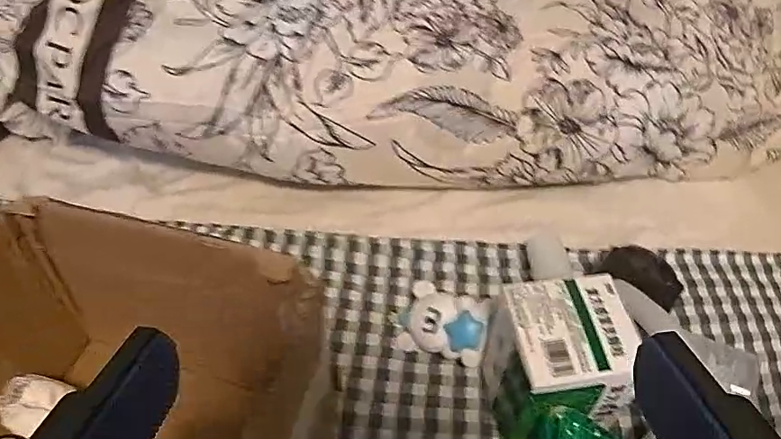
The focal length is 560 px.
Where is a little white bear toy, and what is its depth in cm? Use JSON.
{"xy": [449, 325], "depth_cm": 37.9}
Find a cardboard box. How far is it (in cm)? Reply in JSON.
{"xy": [563, 341], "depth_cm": 30.5}
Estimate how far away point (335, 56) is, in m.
0.50
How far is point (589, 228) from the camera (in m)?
0.51
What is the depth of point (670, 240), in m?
0.49
